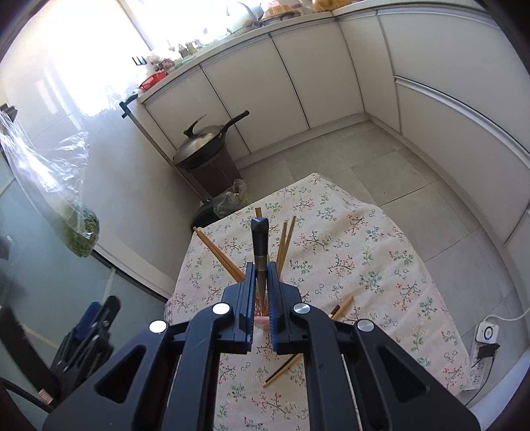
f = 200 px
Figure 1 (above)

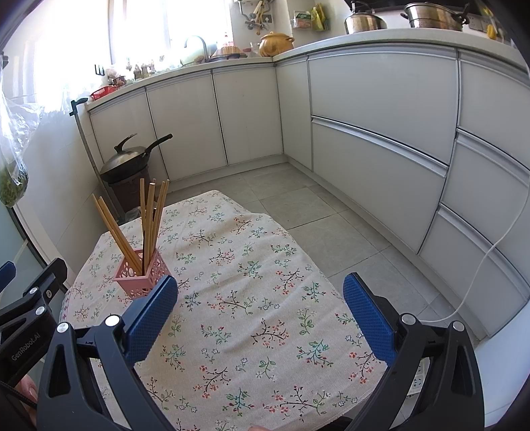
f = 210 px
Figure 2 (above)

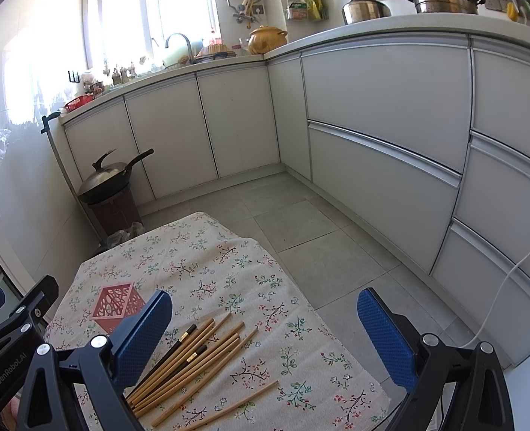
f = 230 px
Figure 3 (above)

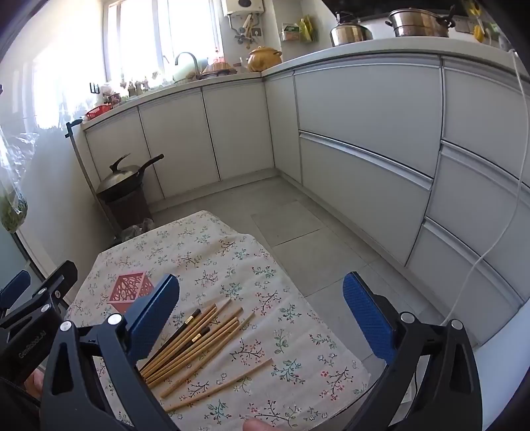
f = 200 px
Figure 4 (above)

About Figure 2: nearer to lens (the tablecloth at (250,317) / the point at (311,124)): the tablecloth at (250,317)
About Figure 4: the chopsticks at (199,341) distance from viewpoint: 304 mm
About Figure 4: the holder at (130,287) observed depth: 340 mm
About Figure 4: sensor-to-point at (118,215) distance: 945 mm
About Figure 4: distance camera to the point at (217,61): 1353 mm
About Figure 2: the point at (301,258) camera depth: 403 mm
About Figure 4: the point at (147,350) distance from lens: 66 mm
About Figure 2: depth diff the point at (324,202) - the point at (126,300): 706 mm
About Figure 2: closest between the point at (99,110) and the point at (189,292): the point at (189,292)
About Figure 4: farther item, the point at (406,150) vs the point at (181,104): the point at (181,104)
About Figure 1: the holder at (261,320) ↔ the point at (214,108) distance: 1097 mm
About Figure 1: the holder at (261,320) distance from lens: 293 mm
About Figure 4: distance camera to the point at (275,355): 277 mm
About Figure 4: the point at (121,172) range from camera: 897 mm
